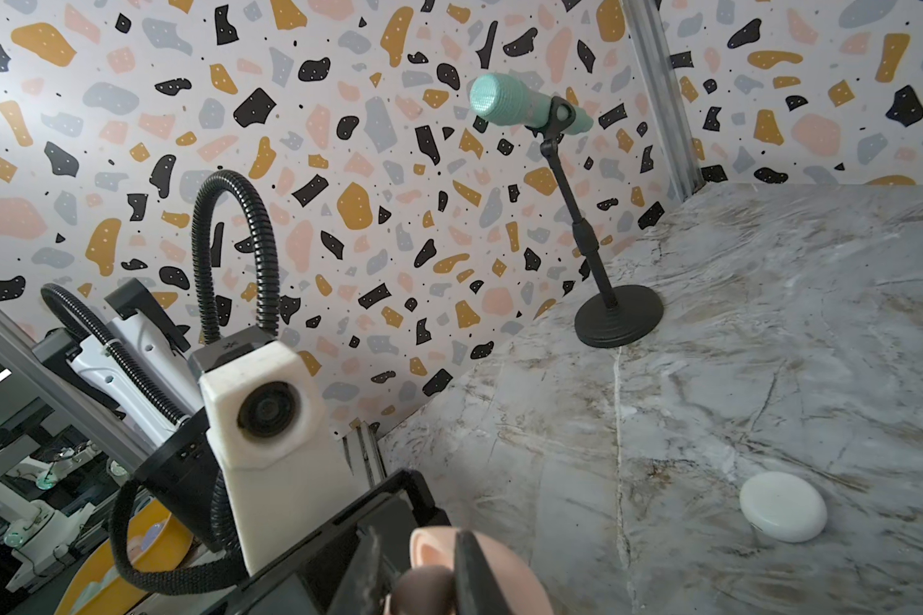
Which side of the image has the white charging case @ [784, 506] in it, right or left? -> right
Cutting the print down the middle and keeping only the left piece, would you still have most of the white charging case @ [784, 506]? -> no
